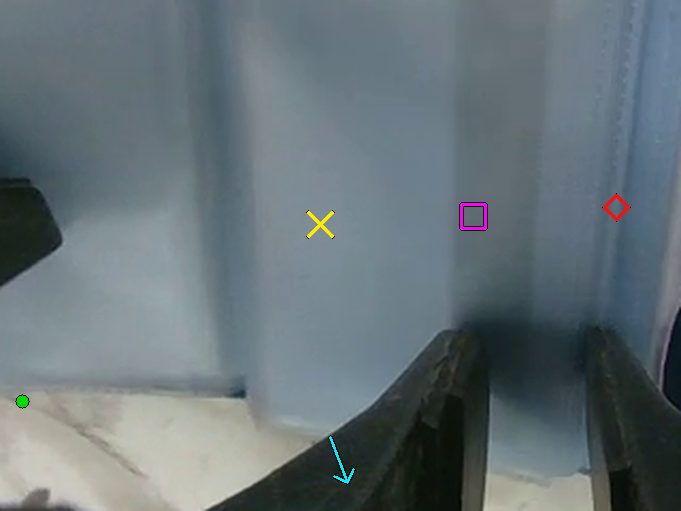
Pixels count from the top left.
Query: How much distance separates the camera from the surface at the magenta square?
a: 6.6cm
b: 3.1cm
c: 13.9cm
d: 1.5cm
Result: c
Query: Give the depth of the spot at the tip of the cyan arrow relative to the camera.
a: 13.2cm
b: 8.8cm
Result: b
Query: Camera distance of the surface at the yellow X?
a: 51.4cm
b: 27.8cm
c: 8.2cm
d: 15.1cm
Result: d
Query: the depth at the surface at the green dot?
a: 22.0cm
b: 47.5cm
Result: a
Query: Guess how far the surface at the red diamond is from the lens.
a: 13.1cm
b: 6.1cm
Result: a
